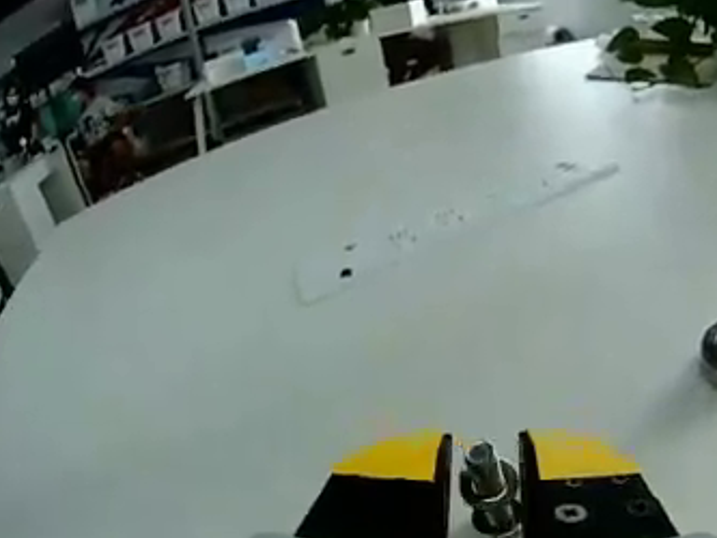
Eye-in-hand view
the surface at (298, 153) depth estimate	24.7 inches
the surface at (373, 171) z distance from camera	19.1 inches
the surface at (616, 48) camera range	21.4 inches
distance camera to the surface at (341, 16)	120.8 inches
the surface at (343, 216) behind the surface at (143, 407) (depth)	5.6 inches
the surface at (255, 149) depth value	28.8 inches
